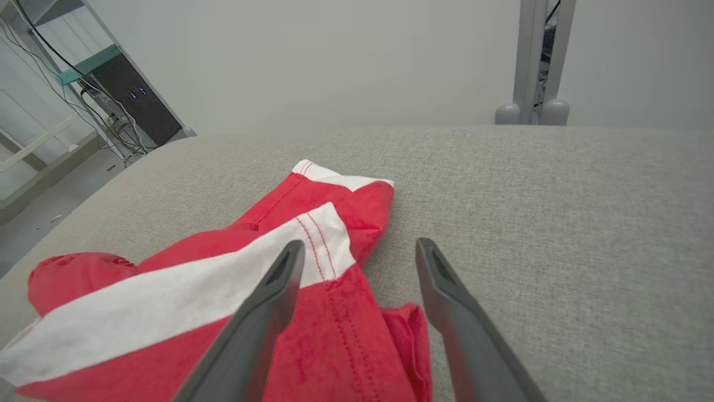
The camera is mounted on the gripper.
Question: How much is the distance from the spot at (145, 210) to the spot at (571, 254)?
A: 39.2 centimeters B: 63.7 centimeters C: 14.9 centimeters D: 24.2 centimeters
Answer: A

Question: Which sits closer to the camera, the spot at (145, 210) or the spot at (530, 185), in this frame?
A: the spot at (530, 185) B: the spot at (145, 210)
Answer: A

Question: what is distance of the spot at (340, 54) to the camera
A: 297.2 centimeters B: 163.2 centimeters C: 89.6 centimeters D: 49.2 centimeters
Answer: D

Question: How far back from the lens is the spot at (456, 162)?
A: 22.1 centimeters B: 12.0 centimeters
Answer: A

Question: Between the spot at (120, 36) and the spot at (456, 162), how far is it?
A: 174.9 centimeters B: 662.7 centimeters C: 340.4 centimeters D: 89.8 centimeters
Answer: D

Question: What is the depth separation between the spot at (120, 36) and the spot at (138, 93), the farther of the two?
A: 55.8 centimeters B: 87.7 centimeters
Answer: A

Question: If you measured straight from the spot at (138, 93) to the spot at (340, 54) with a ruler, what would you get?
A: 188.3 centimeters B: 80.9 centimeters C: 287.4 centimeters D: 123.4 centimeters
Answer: D

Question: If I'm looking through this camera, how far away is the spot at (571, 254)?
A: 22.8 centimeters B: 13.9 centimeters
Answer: B

